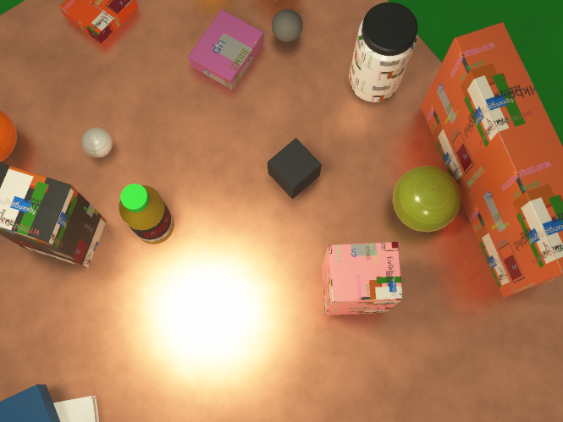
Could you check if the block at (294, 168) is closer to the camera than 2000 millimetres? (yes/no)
Yes
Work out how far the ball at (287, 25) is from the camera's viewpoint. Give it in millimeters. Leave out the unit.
926
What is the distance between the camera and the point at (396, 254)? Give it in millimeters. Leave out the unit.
754
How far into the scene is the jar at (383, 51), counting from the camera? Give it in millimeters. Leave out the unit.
806
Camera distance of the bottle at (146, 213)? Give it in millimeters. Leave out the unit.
785
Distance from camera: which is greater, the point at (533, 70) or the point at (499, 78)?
point at (533, 70)
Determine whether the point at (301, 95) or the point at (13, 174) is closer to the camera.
point at (13, 174)
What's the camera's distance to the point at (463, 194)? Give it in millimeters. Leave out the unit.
888
